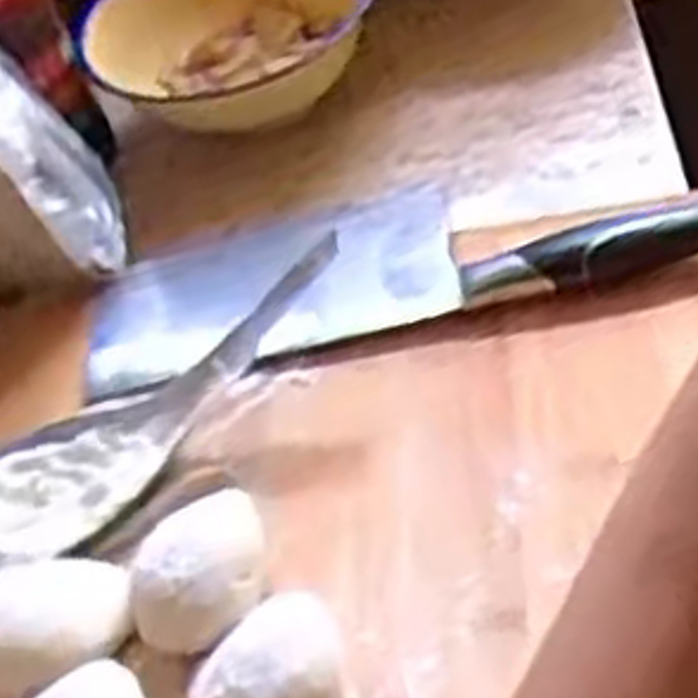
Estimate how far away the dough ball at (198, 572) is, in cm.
58.2
